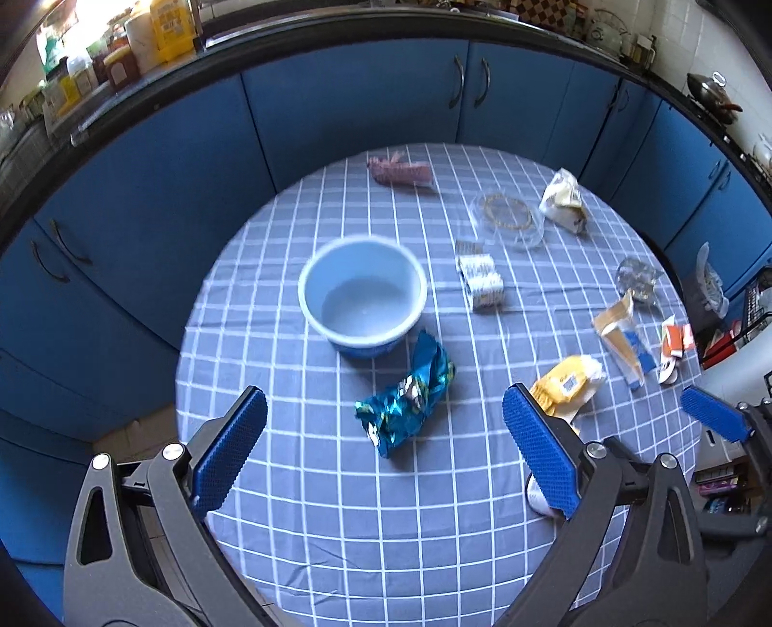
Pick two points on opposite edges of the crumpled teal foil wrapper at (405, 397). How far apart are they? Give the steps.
Actual size ≈ 7.9 cm
Endpoints: (368, 437), (447, 353)
Size in the image = √((447 − 368)² + (437 − 353)²) = 115 px
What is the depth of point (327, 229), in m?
0.29
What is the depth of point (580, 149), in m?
0.76
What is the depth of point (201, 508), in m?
0.05
